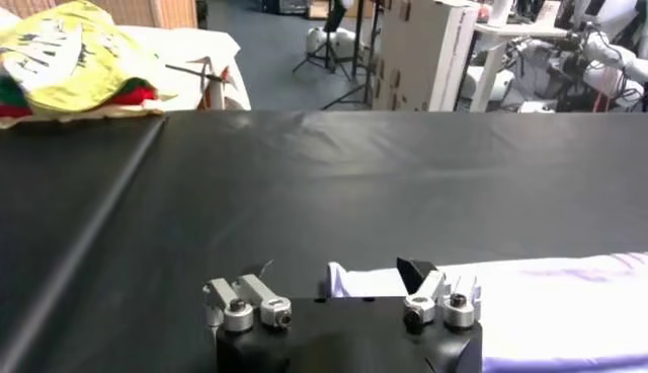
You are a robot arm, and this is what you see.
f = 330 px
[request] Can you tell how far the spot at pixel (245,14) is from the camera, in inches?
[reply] Approx. 212.6 in.
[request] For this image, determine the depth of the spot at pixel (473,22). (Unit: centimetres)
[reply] Approx. 117.6 cm.
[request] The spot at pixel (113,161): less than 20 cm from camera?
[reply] No.
